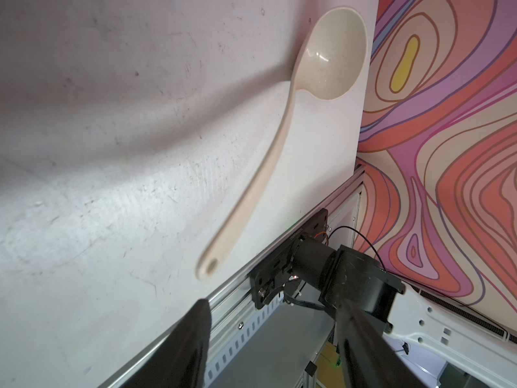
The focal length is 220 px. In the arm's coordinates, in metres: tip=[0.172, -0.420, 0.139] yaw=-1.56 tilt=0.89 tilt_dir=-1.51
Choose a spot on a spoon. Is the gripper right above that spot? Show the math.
Spoon: at (333, 50)
Spot straight below the gripper: (147, 214)
Gap right in the image ~ 0.248 m
Gap up in the image ~ 0.122 m
Image right, in the arm's axes = (cos(yaw), sin(yaw)) = (cos(-1.56), sin(-1.56)) = (0.011, -1.000)
Image up, in the arm's axes = (-sin(yaw), cos(yaw)) = (1.000, 0.011)
Move = gap right * image right + gap up * image up = 0.248 * (0.011, -1.000) + 0.122 * (1.000, 0.011) = (0.125, -0.247) m
New position = tip + move = (0.172, -0.420) + (0.125, -0.247) = (0.297, -0.667) m
Length of the move = sqrt(0.125**2 + (-0.247)**2) = 0.277 m
Lined up (within 0.02 m)? 0.277 >= 0.02, so no
